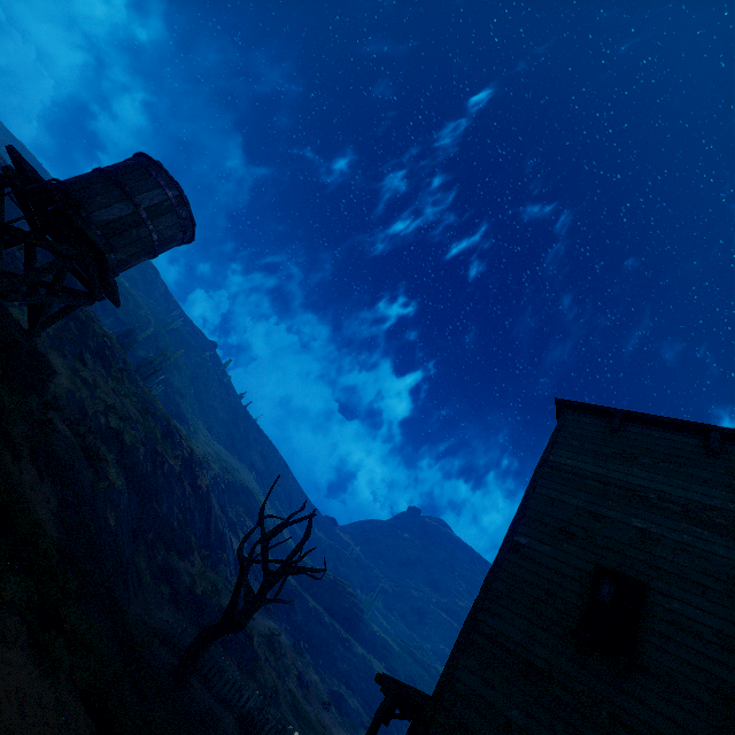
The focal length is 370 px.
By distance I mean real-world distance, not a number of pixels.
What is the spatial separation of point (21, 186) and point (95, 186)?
4.69 ft

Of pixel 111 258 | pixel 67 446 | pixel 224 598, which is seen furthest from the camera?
pixel 224 598

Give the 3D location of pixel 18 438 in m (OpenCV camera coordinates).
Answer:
(-7.79, 1.58, 8.22)

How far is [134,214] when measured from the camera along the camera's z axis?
9641mm

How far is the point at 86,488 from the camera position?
11547mm

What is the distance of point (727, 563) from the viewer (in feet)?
20.6

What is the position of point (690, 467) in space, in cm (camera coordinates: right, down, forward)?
(679, 211, 772)

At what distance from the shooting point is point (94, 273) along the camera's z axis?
9438 mm

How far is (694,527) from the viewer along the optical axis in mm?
6840

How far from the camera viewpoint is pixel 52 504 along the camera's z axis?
27.3 ft

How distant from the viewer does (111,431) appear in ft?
61.1

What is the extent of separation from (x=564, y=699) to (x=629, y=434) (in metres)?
5.74

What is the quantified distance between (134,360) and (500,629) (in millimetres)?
54400

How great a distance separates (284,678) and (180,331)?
6981cm

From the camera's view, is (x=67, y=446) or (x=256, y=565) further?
(x=256, y=565)

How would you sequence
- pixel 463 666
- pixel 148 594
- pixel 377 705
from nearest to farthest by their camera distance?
1. pixel 463 666
2. pixel 148 594
3. pixel 377 705

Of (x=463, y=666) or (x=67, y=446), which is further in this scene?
(x=67, y=446)

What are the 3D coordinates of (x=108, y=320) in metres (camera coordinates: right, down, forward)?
(-34.18, -6.14, 48.50)

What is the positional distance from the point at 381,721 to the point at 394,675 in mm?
54974

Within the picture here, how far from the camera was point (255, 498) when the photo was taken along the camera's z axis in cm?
5469

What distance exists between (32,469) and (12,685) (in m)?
5.77

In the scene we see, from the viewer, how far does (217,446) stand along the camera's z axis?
70.0 metres

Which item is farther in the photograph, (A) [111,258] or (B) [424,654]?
(B) [424,654]
